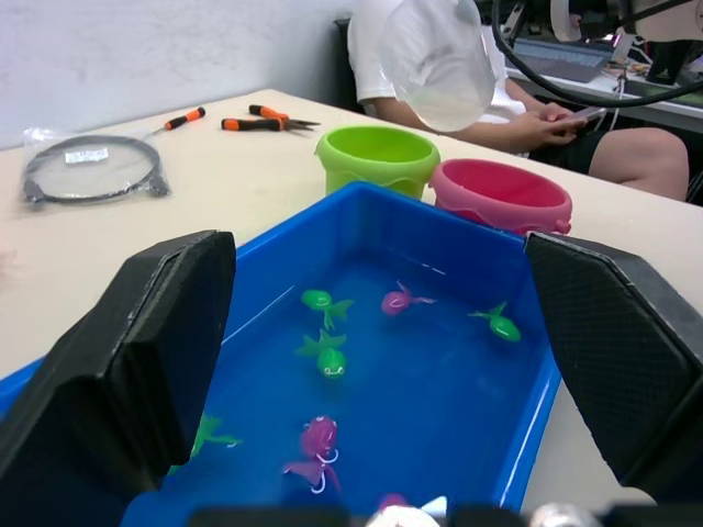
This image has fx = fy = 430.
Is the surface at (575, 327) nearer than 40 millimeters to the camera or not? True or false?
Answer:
False
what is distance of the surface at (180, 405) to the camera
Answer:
Roughly 6.6 centimeters
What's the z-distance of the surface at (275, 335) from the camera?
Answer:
Roughly 28.9 centimeters
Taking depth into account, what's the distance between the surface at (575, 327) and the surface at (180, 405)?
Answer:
Roughly 6.9 centimeters
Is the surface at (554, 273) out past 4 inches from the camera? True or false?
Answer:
False
